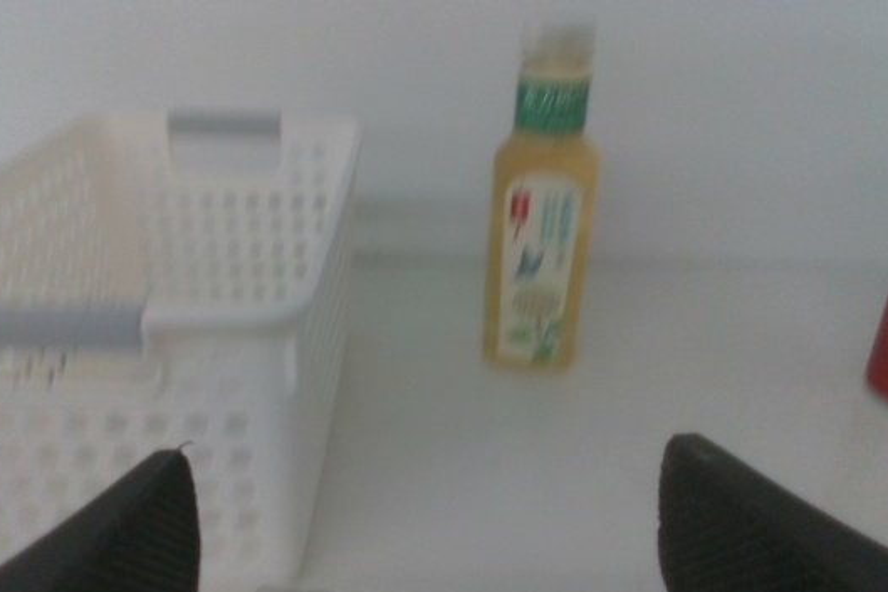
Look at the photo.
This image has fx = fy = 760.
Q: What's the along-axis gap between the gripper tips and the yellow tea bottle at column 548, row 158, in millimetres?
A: 317
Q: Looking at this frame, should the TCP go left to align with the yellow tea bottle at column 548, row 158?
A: No.
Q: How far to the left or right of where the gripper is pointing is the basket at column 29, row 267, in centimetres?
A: 20 to the left
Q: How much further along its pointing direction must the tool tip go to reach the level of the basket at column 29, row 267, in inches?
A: 11
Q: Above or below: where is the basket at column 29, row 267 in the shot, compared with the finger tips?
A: Above.
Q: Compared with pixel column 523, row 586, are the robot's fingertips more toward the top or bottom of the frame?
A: Top.
